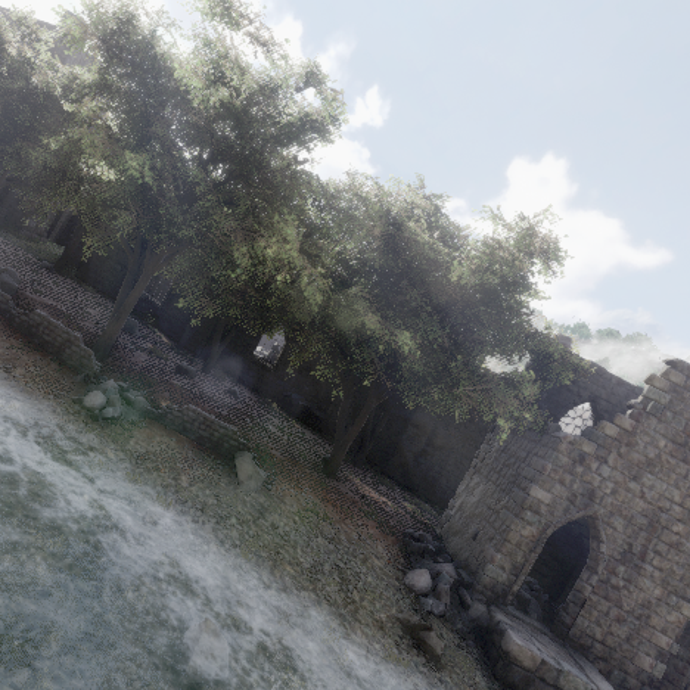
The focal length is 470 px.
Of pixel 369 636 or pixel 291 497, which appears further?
pixel 291 497

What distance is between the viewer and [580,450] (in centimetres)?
1616

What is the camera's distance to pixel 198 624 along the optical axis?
8282 millimetres

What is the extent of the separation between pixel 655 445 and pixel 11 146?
24.9 meters

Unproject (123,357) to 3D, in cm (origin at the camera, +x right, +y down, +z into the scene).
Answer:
(-824, 47, 1662)

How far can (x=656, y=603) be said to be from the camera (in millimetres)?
16009

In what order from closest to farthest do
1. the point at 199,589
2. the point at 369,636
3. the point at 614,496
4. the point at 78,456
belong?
the point at 199,589
the point at 78,456
the point at 369,636
the point at 614,496

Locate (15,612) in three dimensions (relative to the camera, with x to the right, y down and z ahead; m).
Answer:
(-5.18, 4.20, 6.92)

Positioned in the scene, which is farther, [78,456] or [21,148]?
[21,148]

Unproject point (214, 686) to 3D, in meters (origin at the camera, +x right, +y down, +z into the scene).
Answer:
(-2.30, 5.91, 8.02)

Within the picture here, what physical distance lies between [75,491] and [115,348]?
26.6ft

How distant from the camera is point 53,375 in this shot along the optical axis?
13110 mm

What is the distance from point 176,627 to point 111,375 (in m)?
9.06

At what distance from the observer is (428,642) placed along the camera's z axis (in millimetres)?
12611

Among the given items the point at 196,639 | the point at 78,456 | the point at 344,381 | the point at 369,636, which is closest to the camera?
the point at 196,639

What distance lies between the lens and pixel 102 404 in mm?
12850

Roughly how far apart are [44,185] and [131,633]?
17.3m

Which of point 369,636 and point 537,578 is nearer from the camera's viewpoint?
point 369,636

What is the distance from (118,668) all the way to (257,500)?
21.9 ft

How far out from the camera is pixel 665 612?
1601 cm

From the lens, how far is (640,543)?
52.8ft

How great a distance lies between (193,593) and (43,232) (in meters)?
33.9

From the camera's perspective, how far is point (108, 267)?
95.0ft
